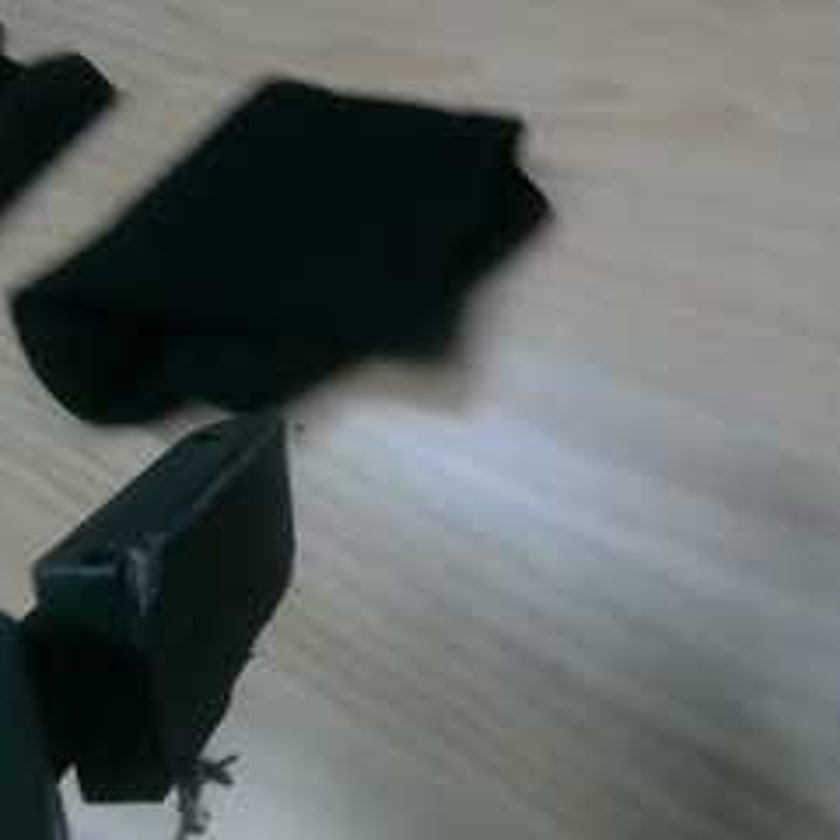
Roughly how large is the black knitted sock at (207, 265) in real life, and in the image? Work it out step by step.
True span ≈ 12.5 cm
Edges: (17, 329), (512, 164)
Span in the image = sqrt((512 - 17)^2 + (329 - 164)^2) = 522 px
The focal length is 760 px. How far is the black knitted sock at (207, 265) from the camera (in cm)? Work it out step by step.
Depth = focal length * true span / span in the image = 760 * 12.5 / 522 = 18.2 cm
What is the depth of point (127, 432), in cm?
18.1
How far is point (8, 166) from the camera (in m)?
0.230
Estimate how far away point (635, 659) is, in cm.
13.6
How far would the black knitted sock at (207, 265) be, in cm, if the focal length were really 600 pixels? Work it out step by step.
Depth = focal length * true span / span in the image = 600 * 12.5 / 522 = 14.4 cm
